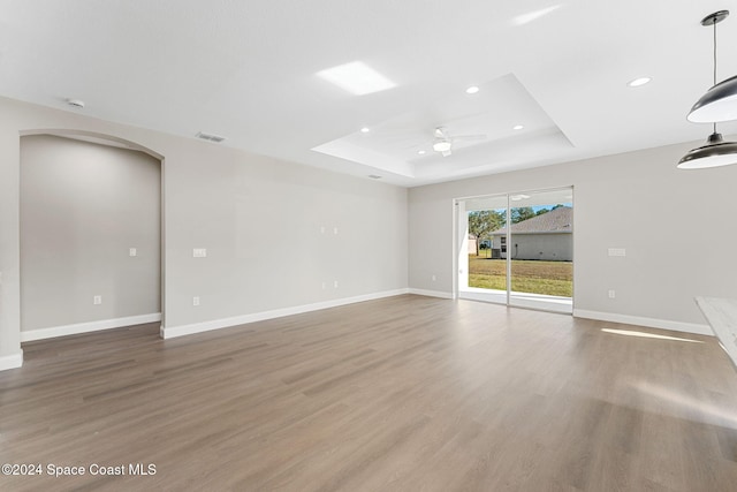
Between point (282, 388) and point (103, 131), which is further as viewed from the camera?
point (103, 131)

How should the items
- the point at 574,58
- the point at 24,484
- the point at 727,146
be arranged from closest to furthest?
1. the point at 24,484
2. the point at 727,146
3. the point at 574,58

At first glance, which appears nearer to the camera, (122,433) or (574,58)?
(122,433)

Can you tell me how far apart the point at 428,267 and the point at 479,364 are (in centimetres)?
444

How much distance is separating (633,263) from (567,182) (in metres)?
1.73

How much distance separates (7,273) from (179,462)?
10.3 feet

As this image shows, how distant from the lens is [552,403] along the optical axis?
239cm

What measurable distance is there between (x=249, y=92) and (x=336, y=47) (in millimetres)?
1205

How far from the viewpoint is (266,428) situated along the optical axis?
81.9 inches

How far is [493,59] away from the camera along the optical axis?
2.42 meters

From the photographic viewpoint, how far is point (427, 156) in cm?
630

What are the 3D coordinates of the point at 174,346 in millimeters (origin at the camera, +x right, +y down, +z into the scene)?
(-2505, 1294, 3746)

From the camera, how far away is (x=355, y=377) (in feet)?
9.45

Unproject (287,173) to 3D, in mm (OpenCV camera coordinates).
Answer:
(-1518, -1357, 5426)

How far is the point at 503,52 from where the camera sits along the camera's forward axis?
2.32m

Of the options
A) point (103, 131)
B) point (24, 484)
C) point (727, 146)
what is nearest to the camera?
point (24, 484)

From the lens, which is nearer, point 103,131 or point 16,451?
point 16,451

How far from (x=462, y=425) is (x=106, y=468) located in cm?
225

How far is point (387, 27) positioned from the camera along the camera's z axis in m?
2.05

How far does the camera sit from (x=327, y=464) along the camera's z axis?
172 cm

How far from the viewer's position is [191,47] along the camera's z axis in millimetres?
2281

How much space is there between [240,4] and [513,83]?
2.81 m

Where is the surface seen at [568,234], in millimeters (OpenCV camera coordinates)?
(3868, -223, 5617)
